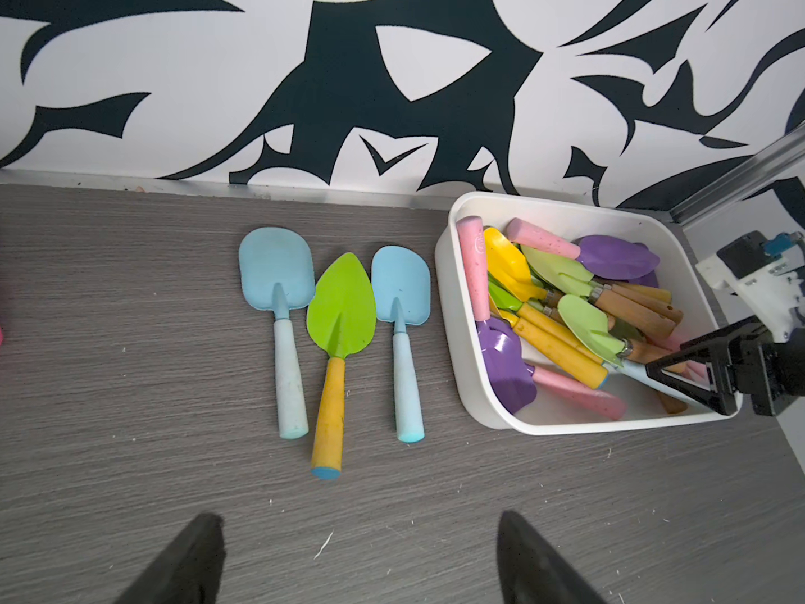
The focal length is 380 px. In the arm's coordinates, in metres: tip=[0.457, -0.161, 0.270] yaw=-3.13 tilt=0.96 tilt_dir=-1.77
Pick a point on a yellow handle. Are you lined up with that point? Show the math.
Yellow handle: pixel (331, 409)
Spot straight below the gripper: (263, 525)
Offset right in the image ≈ 0.048 m
Offset up in the image ≈ 0.086 m
Image right, in the arm's axes = (cos(yaw), sin(yaw)) = (cos(-3.13), sin(-3.13)) = (-1.000, -0.012)
Image up, in the arm's axes = (-sin(yaw), cos(yaw)) = (0.012, -1.000)
Move = offset right × image right + offset up × image up = 0.048 × (-1.000, -0.012) + 0.086 × (0.012, -1.000) = (-0.047, -0.087) m
Goal = tip + move = (0.457, -0.161) + (-0.047, -0.087) = (0.410, -0.248) m
Length of the move = √((-0.047)² + (-0.087)²) = 0.099 m
Lined up (within 0.02 m)? 0.099 ≥ 0.02, so no
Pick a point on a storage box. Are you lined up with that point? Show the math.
Storage box: pixel (473, 386)
Spot straight below the gripper: (263, 525)
Offset right in the image ≈ 0.184 m
Offset up in the image ≈ 0.113 m
Image right, in the arm's axes = (cos(yaw), sin(yaw)) = (cos(-3.13), sin(-3.13)) = (-1.000, -0.012)
Image up, in the arm's axes = (-sin(yaw), cos(yaw)) = (0.012, -1.000)
Move = offset right × image right + offset up × image up = 0.184 × (-1.000, -0.012) + 0.113 × (0.012, -1.000) = (-0.183, -0.115) m
Goal = tip + move = (0.457, -0.161) + (-0.183, -0.115) = (0.274, -0.276) m
Length of the move = √((-0.183)² + (-0.115)²) = 0.216 m
Lined up (within 0.02 m)? 0.216 ≥ 0.02, so no
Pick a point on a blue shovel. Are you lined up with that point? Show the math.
Blue shovel: pixel (274, 253)
Spot straight below the gripper: (263, 525)
Offset right in the image ≈ -0.013 m (measured in the arm's xy plane; from this camera angle, the point appears right of the landing spot)
Offset up in the image ≈ 0.235 m
Image right, in the arm's axes = (cos(yaw), sin(yaw)) = (cos(-3.13), sin(-3.13)) = (-1.000, -0.012)
Image up, in the arm's axes = (-sin(yaw), cos(yaw)) = (0.012, -1.000)
Move = offset right × image right + offset up × image up = -0.013 × (-1.000, -0.012) + 0.235 × (0.012, -1.000) = (0.016, -0.235) m
Goal = tip + move = (0.457, -0.161) + (0.016, -0.235) = (0.473, -0.396) m
Length of the move = √(0.016² + (-0.235)²) = 0.236 m
Lined up (within 0.02 m)? 0.236 ≥ 0.02, so no
